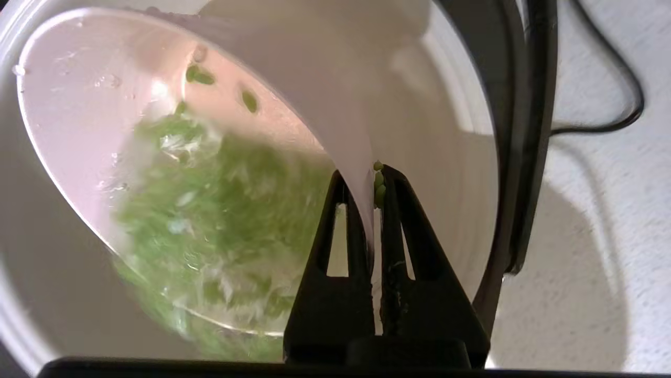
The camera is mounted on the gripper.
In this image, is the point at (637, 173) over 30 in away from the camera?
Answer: No.
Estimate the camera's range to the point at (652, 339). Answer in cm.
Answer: 28.3 cm.
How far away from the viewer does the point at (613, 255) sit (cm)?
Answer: 28.6 cm.
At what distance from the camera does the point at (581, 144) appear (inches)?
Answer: 11.3 in.
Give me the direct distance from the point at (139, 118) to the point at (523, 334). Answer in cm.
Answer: 32.9 cm.
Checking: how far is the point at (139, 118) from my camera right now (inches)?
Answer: 6.5 in.
